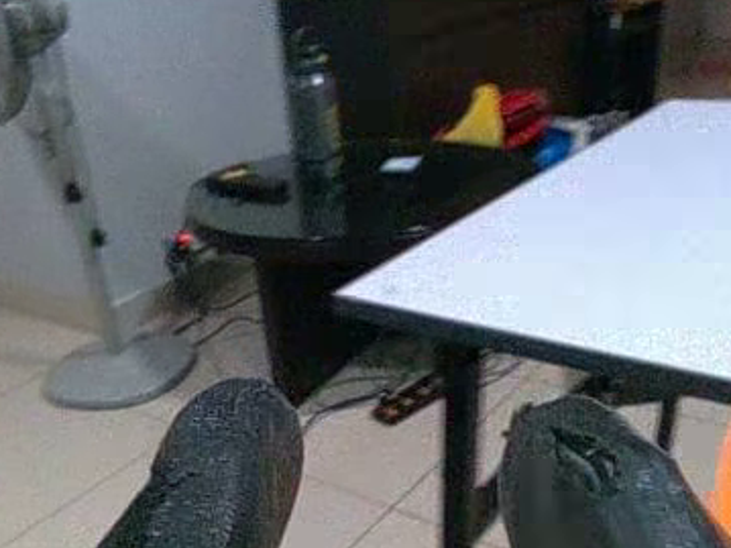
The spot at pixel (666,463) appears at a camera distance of 7.5 centimetres.
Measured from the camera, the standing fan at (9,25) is 143.9 centimetres away.
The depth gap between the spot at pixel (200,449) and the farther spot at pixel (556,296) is 51.1 centimetres.
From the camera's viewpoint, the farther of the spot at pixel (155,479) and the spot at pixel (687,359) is the spot at pixel (687,359).
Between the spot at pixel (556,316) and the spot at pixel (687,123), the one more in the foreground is the spot at pixel (556,316).
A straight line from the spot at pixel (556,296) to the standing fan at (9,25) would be 121.0 centimetres long.
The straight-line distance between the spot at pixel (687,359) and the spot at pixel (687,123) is 53.5 centimetres.
